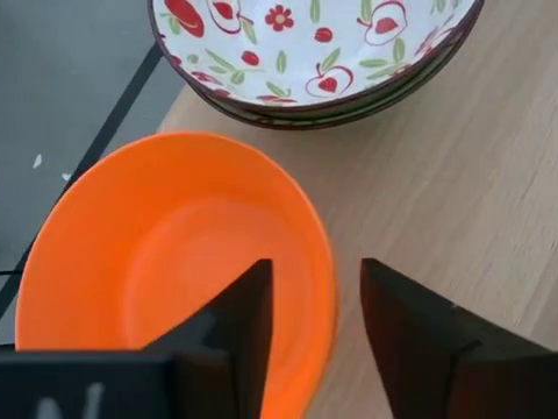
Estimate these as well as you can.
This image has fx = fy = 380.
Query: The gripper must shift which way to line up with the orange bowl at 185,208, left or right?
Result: Left
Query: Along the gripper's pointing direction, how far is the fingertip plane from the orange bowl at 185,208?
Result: 2.6 inches
